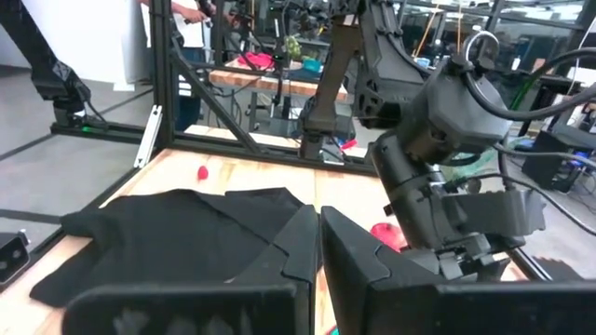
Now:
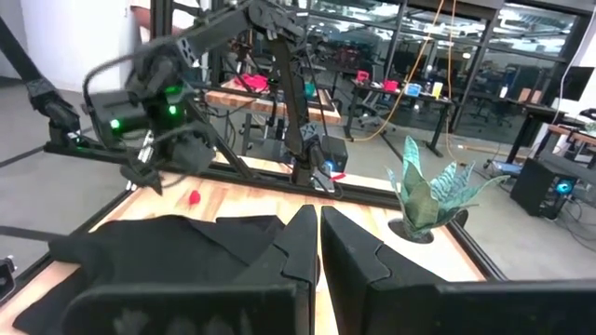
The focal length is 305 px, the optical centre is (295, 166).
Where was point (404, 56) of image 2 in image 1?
[411, 30]
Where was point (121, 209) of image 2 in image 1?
[130, 185]
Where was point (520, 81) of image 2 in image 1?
[533, 51]
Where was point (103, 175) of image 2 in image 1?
[112, 156]
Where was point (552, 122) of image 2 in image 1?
[567, 93]
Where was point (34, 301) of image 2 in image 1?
[49, 273]
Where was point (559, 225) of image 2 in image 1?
[572, 198]
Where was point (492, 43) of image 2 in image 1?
[503, 13]
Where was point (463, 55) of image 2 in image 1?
[473, 27]
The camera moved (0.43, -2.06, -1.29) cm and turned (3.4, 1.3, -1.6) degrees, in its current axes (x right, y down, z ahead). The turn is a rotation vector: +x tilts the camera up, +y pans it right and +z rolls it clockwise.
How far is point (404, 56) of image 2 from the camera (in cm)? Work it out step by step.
In image 1: (411, 30)
Lens distortion: small
Corrected for the turn = (411, 30) rotated by (-3.4, -1.3, 1.6) degrees = (404, 55)
Disparity in y = 55 - 56 = -1 px, too small to triangulate
Depth ~ 434.2 cm
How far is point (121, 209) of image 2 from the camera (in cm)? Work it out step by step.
In image 1: (130, 185)
Lens distortion: small
Corrected for the turn = (130, 185) rotated by (-3.4, -1.3, 1.6) degrees = (119, 199)
Disparity in y = 199 - 209 = -10 px
Pixels from centre = 199 - 166 = 33 px
Depth = (focal length * move down - pixels from centre * move ahead) / disparity = (305 * (-2.06) - 33 * (-1.29)) / (-10) = (-628.3 - (-42.57)) / (-10) = -585.73 / (-10) = 58.6 cm
